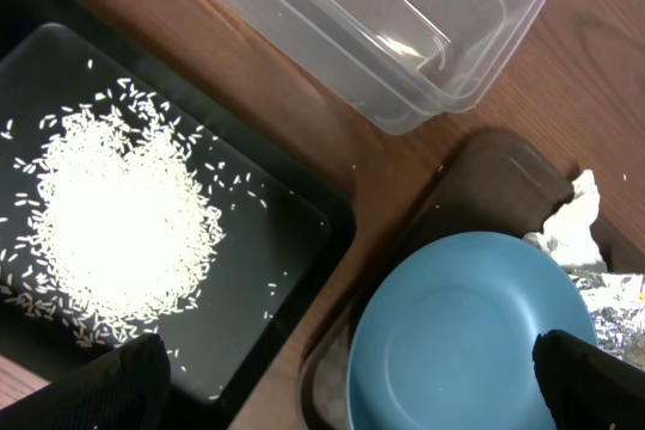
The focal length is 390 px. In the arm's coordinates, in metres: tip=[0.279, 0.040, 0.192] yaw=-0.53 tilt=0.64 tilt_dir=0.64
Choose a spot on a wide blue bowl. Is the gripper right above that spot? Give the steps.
Wide blue bowl: at (480, 293)
Where the gripper would land: (270, 294)
Error right in the picture ≈ 0.173 m
Error up in the picture ≈ 0.000 m
Picture right, in the arm's axes = (cos(yaw), sin(yaw)) = (cos(-0.53), sin(-0.53)) = (0.863, -0.506)
Picture up, in the arm's axes = (-sin(yaw), cos(yaw)) = (0.506, 0.863)
Move = error right · picture right + error up · picture up = 0.173 · (0.863, -0.506) + 0.000 · (0.506, 0.863) = (0.149, -0.088) m
Target = tip + move = (0.279, 0.040) + (0.149, -0.088) = (0.428, -0.048) m
Length of the move = √(0.149² + (-0.088)²) = 0.173 m
Lined up (within 0.02 m)? 0.173 ≥ 0.02, so no
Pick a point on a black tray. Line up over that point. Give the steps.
Black tray: at (29, 77)
Where the gripper would land: (270, 294)
Error right in the picture ≈ -0.165 m
Error up in the picture ≈ 0.143 m
Picture right, in the arm's axes = (cos(yaw), sin(yaw)) = (cos(-0.53), sin(-0.53)) = (0.863, -0.506)
Picture up, in the arm's axes = (-sin(yaw), cos(yaw)) = (0.506, 0.863)
Move = error right · picture right + error up · picture up = -0.165 · (0.863, -0.506) + 0.143 · (0.506, 0.863) = (-0.070, 0.207) m
Target = tip + move = (0.279, 0.040) + (-0.070, 0.207) = (0.209, 0.247) m
Length of the move = √((-0.070)² + 0.207²) = 0.219 m
Lined up before the move (within 0.02 m)? 0.219 ≥ 0.02, so no
